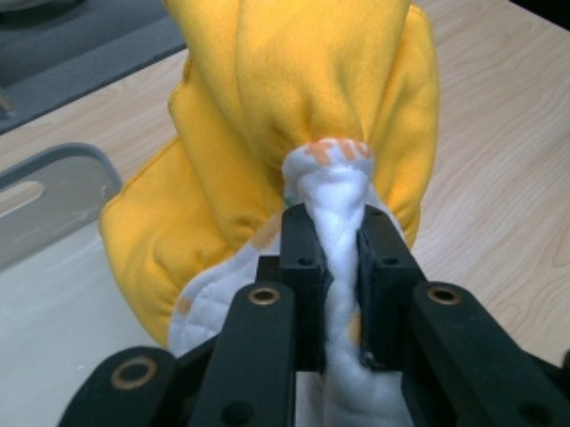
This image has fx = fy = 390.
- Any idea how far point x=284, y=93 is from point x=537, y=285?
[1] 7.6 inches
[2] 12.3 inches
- [2] 12.3 inches
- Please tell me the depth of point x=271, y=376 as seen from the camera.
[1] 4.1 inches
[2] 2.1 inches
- [2] 2.1 inches
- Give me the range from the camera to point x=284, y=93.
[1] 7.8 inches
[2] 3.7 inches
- [2] 3.7 inches
